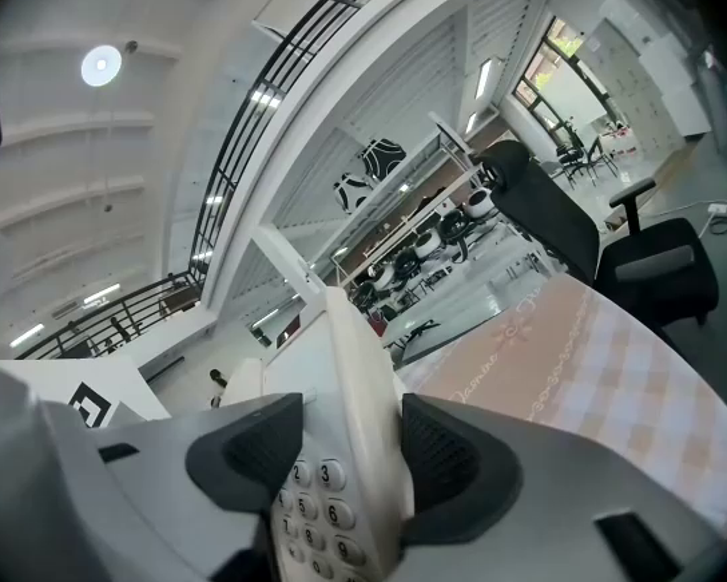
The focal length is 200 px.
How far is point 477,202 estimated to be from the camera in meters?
1.483

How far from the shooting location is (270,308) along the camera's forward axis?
17.138 feet

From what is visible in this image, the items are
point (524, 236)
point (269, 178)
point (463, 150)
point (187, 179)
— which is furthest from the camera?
point (187, 179)

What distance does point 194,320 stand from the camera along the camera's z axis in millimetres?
3153

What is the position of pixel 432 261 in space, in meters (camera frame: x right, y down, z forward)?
(0.604, -0.259, 1.723)

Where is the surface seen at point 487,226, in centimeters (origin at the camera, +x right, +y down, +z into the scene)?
(97.5, -50.7, 143.0)

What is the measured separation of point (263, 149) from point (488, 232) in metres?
2.548

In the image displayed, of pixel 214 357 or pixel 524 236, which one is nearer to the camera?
pixel 524 236

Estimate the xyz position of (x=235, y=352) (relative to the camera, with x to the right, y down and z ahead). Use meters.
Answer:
(-2.987, 1.441, 4.117)

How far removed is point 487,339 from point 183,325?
14.712 ft

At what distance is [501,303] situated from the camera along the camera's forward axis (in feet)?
6.299

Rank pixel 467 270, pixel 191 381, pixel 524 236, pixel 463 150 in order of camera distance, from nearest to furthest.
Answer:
pixel 463 150 < pixel 524 236 < pixel 467 270 < pixel 191 381

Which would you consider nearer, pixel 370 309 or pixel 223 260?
pixel 370 309

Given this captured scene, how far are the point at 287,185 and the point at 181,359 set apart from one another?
4017 mm

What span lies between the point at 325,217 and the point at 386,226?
9.770ft

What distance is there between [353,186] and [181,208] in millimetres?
5704

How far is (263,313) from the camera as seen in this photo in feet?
16.517

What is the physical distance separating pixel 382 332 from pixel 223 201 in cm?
305.6

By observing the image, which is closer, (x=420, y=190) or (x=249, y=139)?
(x=249, y=139)

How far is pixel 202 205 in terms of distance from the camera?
8.638ft

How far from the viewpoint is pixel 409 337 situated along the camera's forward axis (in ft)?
9.763

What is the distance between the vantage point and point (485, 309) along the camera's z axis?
6.858 ft

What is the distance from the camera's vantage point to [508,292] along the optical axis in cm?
196.3
